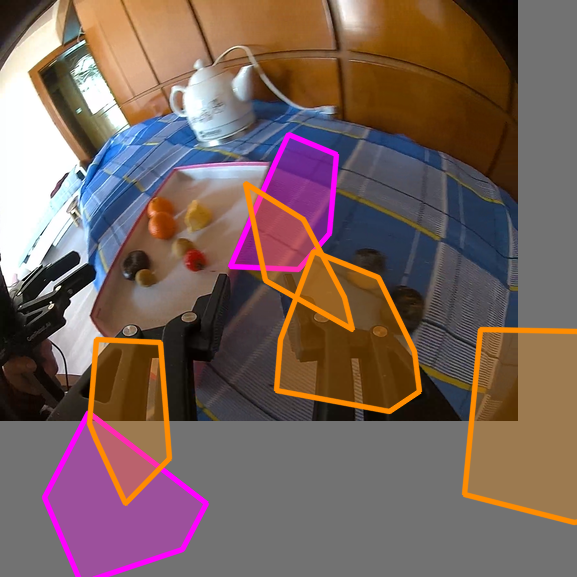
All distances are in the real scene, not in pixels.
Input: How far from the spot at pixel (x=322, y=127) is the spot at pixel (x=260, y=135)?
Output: 13.3 centimetres
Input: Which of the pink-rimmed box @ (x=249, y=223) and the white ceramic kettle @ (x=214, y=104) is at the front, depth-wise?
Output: The pink-rimmed box
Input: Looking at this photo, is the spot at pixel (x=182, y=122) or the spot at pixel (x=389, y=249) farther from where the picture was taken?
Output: The spot at pixel (x=182, y=122)
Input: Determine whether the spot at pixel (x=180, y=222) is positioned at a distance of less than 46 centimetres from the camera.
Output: Yes
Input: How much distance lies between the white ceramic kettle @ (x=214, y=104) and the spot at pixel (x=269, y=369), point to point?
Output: 43.1 centimetres
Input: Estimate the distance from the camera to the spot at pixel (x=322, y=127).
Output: 36.2 centimetres
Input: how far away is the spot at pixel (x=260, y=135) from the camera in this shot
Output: 39.1 centimetres
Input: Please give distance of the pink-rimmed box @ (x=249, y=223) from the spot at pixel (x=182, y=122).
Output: 59.8 centimetres
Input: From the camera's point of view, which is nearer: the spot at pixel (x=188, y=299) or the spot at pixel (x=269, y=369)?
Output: The spot at pixel (x=269, y=369)
